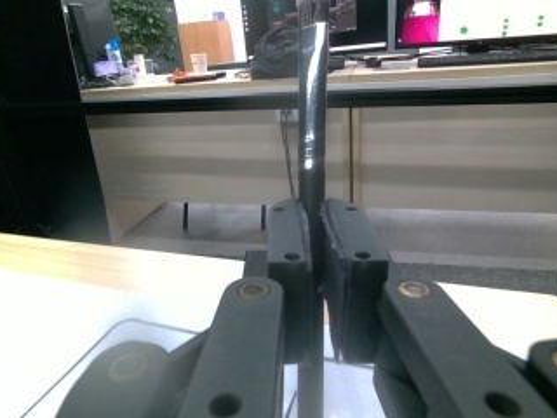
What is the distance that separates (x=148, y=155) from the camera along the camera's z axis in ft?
5.348

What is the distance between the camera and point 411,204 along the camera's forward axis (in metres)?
1.410

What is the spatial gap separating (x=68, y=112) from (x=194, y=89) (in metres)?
0.427

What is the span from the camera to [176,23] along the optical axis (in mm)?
4167

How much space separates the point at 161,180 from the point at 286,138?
2.054ft

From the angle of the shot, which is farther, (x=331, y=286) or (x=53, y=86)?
(x=53, y=86)

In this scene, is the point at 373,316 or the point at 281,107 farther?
the point at 281,107

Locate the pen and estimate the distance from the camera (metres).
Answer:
(312,131), 0.100 metres

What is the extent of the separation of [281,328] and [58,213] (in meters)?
1.601

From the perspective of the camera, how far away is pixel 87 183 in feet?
4.318

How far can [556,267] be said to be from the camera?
140.9cm

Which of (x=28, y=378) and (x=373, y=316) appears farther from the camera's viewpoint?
(x=28, y=378)

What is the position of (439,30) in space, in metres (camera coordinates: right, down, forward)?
(0.602, -0.667, 1.400)

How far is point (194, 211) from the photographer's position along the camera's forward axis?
2.165m

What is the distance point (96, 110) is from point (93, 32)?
38.75 inches

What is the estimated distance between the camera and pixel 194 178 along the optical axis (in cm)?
161.8

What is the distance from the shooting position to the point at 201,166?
158.2cm

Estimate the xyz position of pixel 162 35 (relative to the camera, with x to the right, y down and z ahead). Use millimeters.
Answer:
(-1243, -1863, 4046)
